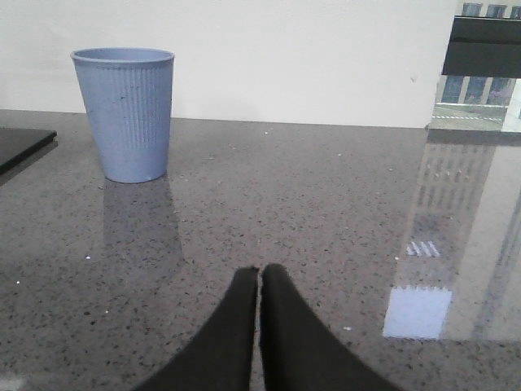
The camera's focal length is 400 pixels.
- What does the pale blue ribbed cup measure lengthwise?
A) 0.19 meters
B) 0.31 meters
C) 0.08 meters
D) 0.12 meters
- D)
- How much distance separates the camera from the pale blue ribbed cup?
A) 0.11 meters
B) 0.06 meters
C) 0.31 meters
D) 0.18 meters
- C)
